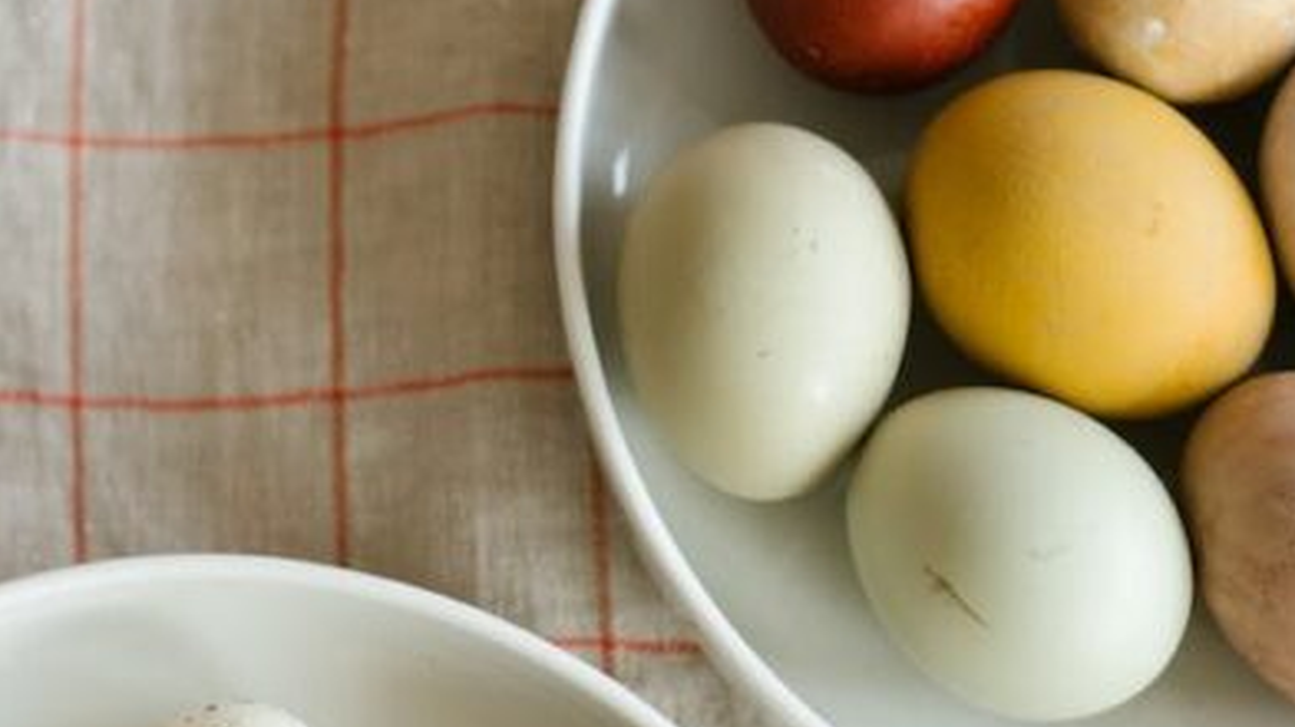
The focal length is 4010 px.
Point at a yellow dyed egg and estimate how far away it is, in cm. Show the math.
Location: (1088, 246)
Edge pixels: (929, 127), (1250, 365)
Size in the image = √((1250 − 929)² + (365 − 127)²) = 400 px
Physical size ≈ 5.2 cm
Depth = focal length × physical size ÷ size in the image = 4010 × 5.2 ÷ 400 = 52.1 cm
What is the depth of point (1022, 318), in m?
0.53
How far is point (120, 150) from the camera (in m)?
0.58
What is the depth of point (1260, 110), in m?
0.55
